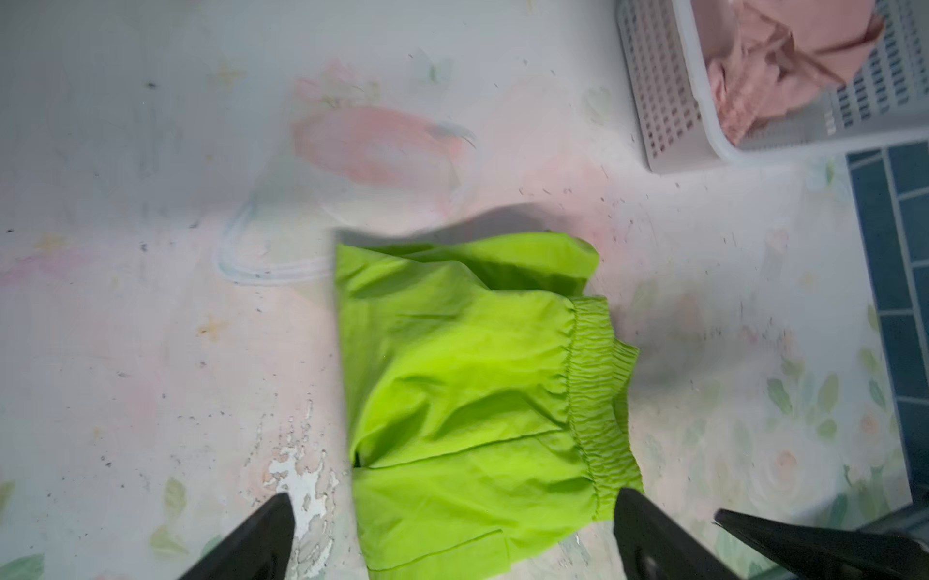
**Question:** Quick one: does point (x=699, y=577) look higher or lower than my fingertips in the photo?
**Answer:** lower

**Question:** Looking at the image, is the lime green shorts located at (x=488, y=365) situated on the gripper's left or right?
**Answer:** right

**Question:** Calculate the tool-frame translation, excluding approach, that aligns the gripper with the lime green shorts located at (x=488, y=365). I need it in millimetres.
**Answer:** right: 33 millimetres / down: 68 millimetres

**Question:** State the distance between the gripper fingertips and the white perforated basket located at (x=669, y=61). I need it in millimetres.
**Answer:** 418 millimetres

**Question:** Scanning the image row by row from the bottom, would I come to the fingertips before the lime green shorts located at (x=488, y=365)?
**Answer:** yes

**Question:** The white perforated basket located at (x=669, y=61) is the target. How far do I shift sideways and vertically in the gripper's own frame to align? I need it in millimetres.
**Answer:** right: 216 millimetres / up: 153 millimetres

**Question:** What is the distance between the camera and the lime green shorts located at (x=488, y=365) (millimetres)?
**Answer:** 270 millimetres

